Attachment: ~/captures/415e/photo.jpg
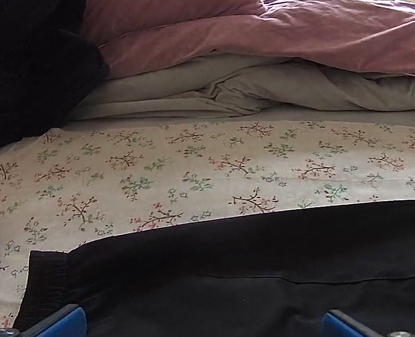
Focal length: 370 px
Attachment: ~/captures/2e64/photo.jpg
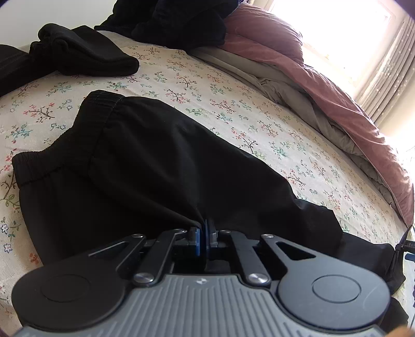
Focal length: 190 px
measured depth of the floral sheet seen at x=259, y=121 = 42 cm
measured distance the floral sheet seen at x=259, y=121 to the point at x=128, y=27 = 60 cm
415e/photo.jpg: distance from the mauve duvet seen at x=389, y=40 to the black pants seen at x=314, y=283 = 50 cm
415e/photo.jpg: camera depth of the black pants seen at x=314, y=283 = 31 cm
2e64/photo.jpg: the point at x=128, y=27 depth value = 52 cm
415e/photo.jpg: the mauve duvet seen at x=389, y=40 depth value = 59 cm
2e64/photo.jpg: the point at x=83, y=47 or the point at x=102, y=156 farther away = the point at x=83, y=47
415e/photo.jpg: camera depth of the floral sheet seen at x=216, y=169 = 49 cm
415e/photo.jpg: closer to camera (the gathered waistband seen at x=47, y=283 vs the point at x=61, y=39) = the gathered waistband seen at x=47, y=283
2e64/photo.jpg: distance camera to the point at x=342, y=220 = 30 cm
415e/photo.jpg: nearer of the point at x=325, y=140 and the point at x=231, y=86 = the point at x=325, y=140
